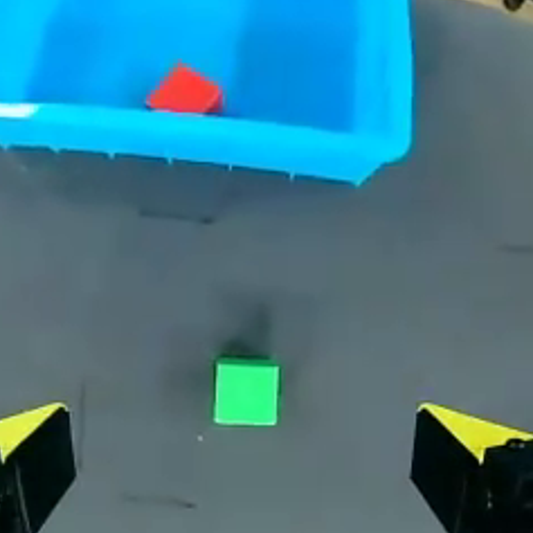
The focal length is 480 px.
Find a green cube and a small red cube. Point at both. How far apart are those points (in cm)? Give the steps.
Green cube: at (248, 385), depth ≈ 21.7 cm
Small red cube: at (187, 93), depth ≈ 23.3 cm
Difference across the image ≈ 14.7 cm
Depth difference = 23.3 - 21.7 = 1.6 cm
Total distance = √(difference across the image² + depth difference²) = √(14.7² + 1.6²) = 14.8 cm
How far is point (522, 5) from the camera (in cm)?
111.7
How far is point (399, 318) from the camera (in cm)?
25.4
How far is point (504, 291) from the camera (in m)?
0.260
